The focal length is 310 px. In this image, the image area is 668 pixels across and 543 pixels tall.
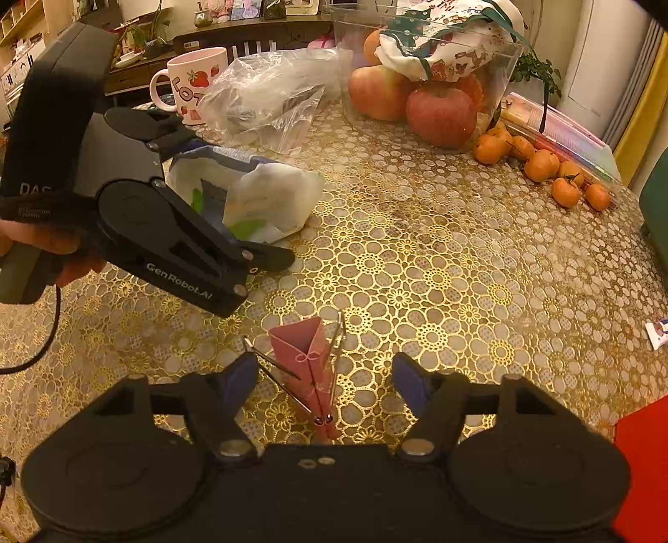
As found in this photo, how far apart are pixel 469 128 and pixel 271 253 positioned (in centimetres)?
26.0

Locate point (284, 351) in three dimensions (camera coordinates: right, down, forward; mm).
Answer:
(-18, 27, 124)

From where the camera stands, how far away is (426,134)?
29.9cm

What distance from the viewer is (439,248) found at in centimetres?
22.8

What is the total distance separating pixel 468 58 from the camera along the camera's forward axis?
0.234 m

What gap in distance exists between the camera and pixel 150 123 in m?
0.169

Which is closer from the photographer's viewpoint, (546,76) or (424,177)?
(424,177)

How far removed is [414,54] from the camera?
241 millimetres

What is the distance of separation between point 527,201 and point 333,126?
0.237m

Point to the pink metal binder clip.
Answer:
(311,359)

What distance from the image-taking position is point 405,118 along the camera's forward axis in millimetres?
321

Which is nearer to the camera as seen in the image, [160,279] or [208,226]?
[160,279]

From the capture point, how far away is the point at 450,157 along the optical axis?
1.005ft

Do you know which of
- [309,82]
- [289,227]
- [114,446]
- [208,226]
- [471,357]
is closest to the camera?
[114,446]

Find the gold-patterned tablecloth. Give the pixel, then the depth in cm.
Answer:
(439, 259), 22.1 cm

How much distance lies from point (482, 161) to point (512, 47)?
0.146 metres

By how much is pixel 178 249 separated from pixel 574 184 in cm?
37.7

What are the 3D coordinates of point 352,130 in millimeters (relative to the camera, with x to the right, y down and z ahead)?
(28, -182, 333)

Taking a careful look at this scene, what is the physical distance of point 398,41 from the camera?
247mm
